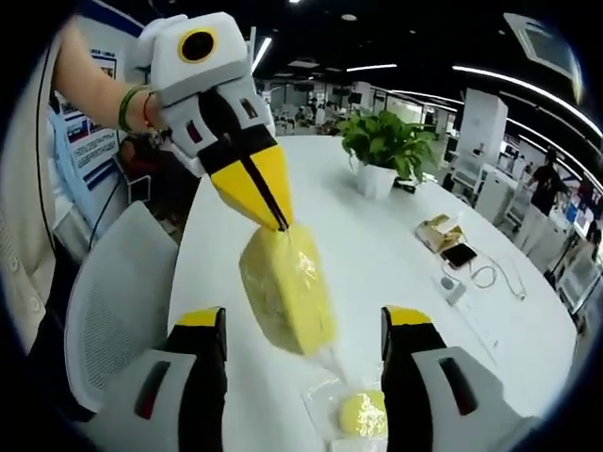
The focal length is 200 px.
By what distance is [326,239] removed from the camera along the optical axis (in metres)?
0.507

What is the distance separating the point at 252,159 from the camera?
0.370 ft

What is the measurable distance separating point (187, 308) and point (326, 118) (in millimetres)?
6172

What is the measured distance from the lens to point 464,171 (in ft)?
7.402

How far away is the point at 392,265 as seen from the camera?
43.3cm

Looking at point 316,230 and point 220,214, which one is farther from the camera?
point 220,214

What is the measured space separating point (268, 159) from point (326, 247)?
0.388 m

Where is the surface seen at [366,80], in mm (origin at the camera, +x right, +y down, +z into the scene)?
(1860, -4217, 4541)

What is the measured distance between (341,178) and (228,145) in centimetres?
79.9

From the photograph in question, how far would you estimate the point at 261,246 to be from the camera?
11.9 centimetres

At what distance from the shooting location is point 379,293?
36.8 cm

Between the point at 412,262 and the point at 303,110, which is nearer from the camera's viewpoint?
the point at 412,262

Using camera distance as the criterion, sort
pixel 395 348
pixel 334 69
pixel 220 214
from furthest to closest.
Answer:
1. pixel 334 69
2. pixel 220 214
3. pixel 395 348

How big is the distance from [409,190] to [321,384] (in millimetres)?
811

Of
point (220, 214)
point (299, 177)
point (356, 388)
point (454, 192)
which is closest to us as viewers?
point (356, 388)

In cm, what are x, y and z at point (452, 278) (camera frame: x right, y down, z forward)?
(38.0, 14.0, 38.5)

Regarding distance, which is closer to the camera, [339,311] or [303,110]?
[339,311]

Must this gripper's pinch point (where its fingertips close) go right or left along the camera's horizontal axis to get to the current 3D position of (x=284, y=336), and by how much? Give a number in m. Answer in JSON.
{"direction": "left", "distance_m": 0.024}

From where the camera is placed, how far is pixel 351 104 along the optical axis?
510.9 cm

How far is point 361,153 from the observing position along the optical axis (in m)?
0.652

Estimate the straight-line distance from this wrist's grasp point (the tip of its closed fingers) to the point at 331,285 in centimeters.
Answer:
27.0

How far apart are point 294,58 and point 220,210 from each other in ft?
18.181

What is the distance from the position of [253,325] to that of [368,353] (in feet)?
0.658

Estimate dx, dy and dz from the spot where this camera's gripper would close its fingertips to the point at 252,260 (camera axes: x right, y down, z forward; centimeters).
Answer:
(-4.5, -3.0, 0.4)

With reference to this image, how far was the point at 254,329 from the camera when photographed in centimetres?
29.7

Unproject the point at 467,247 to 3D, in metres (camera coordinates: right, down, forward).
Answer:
(0.518, 0.076, 0.463)

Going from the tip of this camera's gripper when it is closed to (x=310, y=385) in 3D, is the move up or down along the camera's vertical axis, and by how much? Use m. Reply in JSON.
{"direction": "down", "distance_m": 0.183}
